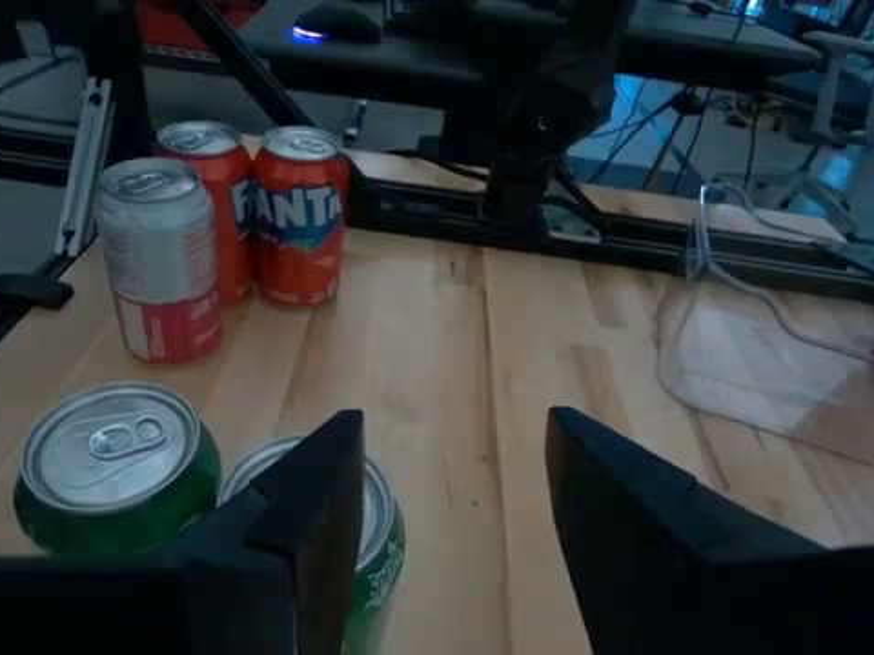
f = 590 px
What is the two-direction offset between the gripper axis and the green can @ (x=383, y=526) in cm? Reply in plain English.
Slide 1.2 centimetres to the left and 6.5 centimetres down.
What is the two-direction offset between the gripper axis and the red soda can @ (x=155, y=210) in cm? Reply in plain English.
Slide 13.9 centimetres to the left and 0.4 centimetres up.
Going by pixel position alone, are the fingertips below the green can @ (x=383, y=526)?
No.
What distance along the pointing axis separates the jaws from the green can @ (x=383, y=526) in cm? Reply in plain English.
Roughly 5.4 centimetres ahead of the tips.
